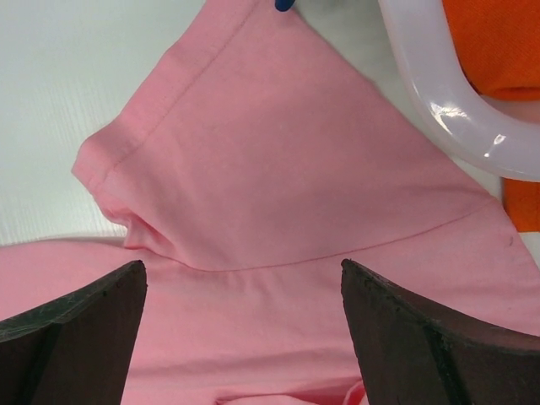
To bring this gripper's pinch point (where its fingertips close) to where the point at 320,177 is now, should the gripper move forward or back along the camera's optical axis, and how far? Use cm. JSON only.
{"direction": "forward", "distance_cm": 5.8}

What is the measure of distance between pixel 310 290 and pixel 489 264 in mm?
95

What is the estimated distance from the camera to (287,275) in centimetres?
21.6

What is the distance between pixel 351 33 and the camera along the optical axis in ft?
0.630

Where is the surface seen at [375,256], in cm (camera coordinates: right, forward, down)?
(5.8, 20.7, 3.0)

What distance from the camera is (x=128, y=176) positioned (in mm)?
222

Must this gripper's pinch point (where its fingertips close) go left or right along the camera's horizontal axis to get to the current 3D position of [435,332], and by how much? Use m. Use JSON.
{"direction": "right", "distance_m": 0.046}

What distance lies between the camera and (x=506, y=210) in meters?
0.193

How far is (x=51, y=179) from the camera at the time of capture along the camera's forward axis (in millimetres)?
233

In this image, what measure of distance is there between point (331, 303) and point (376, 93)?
0.119 m

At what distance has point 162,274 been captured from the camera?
0.228m

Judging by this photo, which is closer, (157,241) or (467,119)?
(467,119)

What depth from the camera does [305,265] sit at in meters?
0.213

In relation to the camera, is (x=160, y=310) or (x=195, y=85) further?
(x=160, y=310)

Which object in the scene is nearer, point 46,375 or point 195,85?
point 46,375

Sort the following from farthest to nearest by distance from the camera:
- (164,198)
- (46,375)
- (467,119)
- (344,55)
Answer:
(164,198)
(344,55)
(467,119)
(46,375)

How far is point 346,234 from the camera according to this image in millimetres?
207

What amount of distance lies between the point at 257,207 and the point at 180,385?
0.434 ft

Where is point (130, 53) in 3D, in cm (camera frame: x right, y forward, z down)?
(-8.3, 21.2, -8.8)

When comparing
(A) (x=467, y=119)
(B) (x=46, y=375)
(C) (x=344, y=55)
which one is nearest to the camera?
(B) (x=46, y=375)

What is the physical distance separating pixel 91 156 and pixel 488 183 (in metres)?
0.226

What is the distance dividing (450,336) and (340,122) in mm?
143

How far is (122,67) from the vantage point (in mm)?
214

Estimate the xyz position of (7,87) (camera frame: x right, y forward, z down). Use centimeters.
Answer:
(-17.2, 22.8, -7.6)

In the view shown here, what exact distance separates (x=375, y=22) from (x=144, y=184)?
156mm

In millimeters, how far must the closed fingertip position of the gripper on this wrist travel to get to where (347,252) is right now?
82

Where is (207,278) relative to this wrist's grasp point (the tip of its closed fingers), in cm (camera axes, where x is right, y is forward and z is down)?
(-2.7, 7.6, 1.8)
